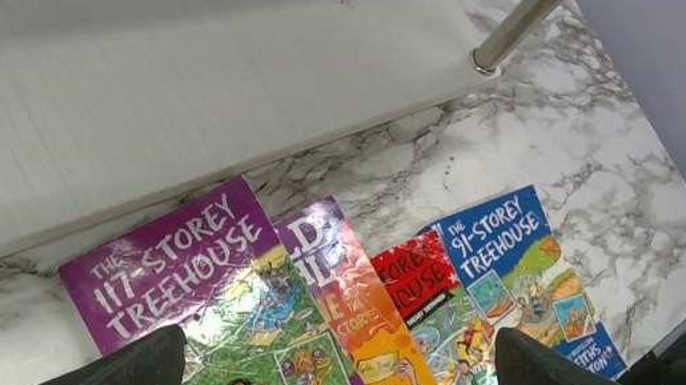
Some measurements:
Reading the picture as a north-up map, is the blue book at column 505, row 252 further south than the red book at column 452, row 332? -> no
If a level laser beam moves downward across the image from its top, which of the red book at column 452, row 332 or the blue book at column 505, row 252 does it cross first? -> the blue book
